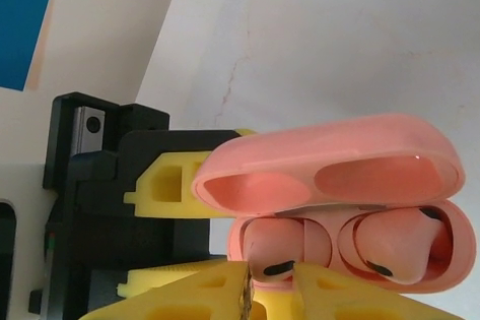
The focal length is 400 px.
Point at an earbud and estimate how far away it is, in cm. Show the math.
Pixel: (393, 244)
Opposite edges: (342, 255), (450, 240)
Size in the image = √((450 − 342)² + (255 − 240)²) = 109 px
Real size ≈ 2.4 cm
Depth = focal length × real size ÷ size in the image = 400 × 2.4 ÷ 109 = 8.8 cm
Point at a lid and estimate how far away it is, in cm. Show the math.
Pixel: (402, 175)
Opposite edges: (197, 173), (457, 156)
Size in the image = √((457 − 197)² + (173 − 156)²) = 261 px
Real size ≈ 5.4 cm
Depth = focal length × real size ÷ size in the image = 400 × 5.4 ÷ 261 = 8.3 cm
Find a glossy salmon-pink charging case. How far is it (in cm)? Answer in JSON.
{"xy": [347, 195], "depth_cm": 8.7}
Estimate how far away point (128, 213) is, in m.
0.121
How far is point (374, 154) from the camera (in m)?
0.071
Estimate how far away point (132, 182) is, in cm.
12.2
